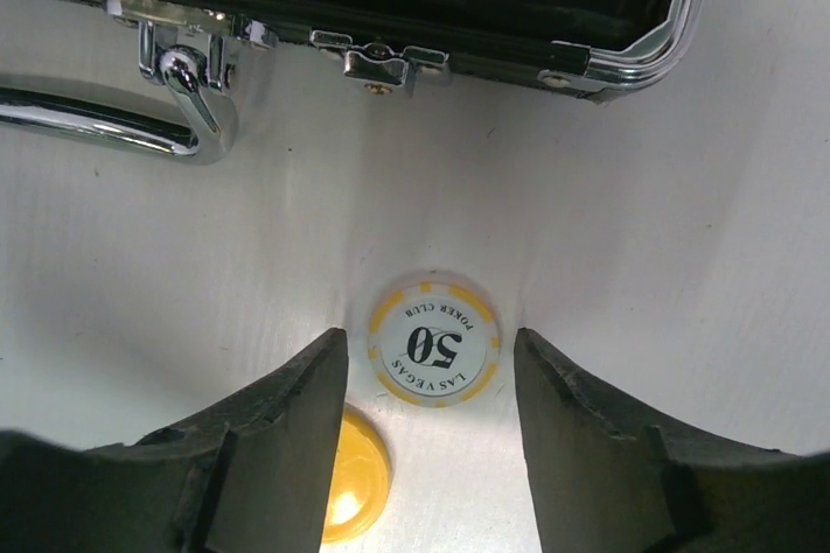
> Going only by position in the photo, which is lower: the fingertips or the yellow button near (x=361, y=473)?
The yellow button near (x=361, y=473).
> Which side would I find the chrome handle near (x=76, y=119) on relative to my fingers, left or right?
Left.
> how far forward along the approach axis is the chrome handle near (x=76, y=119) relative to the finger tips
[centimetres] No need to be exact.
Roughly 4 centimetres.
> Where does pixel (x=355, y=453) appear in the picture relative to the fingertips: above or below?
Below.
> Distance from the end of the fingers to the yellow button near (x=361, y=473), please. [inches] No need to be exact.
Roughly 2 inches.
